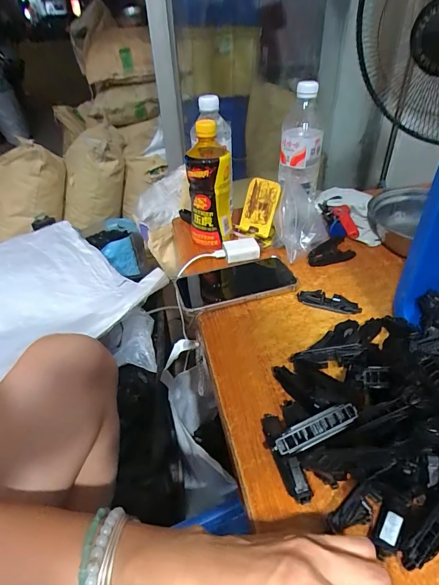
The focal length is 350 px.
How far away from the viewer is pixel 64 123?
1960mm

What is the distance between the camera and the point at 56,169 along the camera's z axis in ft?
4.261

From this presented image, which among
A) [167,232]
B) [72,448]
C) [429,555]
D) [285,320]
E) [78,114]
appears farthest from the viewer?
[78,114]

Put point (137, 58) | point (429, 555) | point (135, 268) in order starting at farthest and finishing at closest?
point (137, 58)
point (135, 268)
point (429, 555)

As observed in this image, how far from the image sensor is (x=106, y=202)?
134.2cm

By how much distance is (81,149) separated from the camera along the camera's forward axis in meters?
1.298

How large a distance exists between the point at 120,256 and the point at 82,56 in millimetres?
1548

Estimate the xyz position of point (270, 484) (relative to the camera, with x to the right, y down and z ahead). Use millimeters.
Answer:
(43, 162, 296)

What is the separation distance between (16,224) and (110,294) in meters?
0.650

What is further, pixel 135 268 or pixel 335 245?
pixel 135 268

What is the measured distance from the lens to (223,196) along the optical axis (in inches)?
21.85

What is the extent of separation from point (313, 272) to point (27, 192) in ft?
3.757

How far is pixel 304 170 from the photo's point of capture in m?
0.593

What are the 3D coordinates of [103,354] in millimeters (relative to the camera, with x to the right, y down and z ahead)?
(-122, 65, 368)

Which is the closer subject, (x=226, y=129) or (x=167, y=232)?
(x=226, y=129)

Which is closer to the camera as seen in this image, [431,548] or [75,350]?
[431,548]

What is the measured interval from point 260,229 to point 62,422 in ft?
1.339

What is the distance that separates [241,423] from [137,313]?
590 mm

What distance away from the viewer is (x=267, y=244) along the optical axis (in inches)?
23.45

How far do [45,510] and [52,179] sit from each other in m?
1.262

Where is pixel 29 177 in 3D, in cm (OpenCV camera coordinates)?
(-67.1, -40.6, 124.3)

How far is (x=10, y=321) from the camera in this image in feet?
2.485

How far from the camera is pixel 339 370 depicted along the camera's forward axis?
1.273 feet
